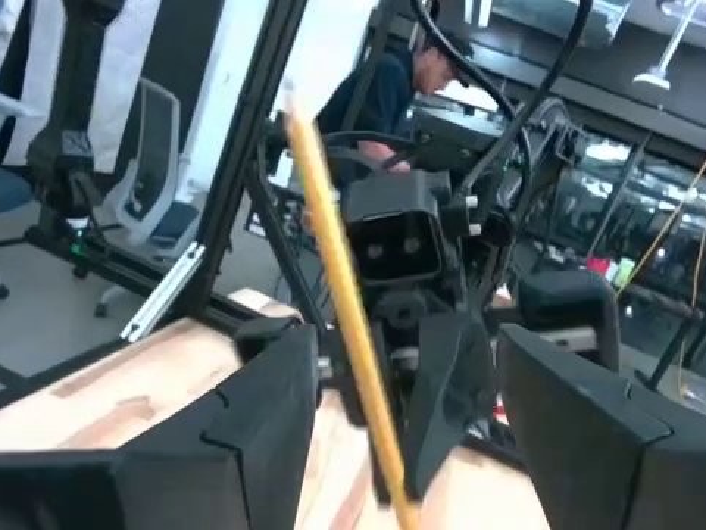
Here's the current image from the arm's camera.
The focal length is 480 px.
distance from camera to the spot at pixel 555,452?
80 mm
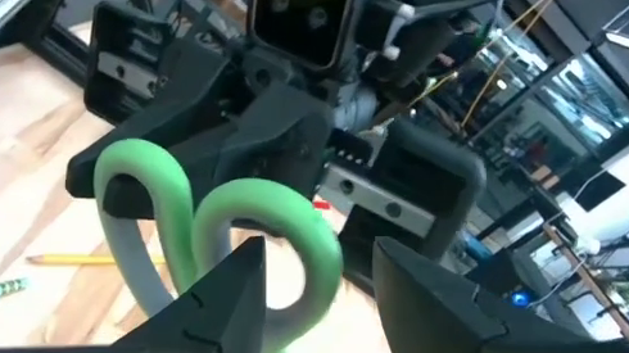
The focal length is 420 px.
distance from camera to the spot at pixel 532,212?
3993 mm
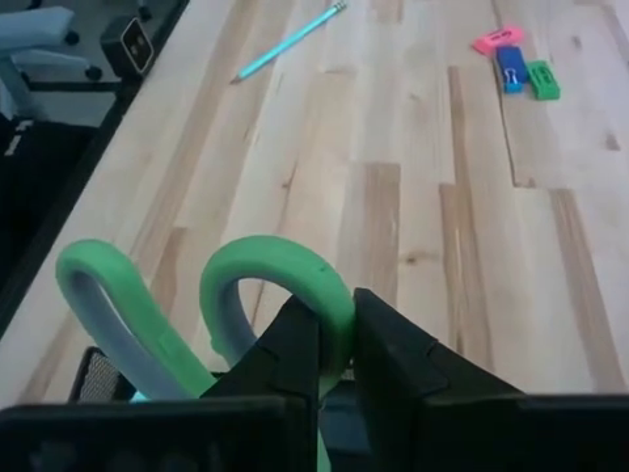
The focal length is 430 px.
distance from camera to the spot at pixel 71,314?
303 mm
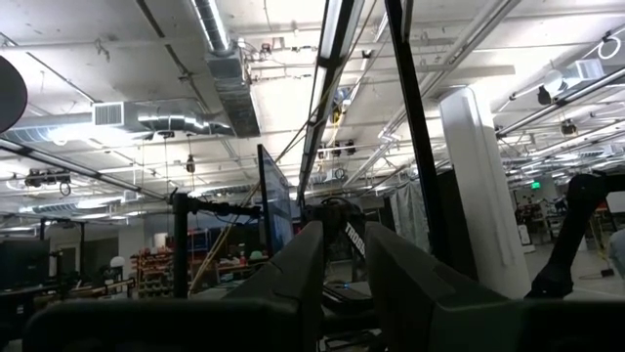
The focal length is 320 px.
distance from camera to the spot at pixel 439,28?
2839 mm
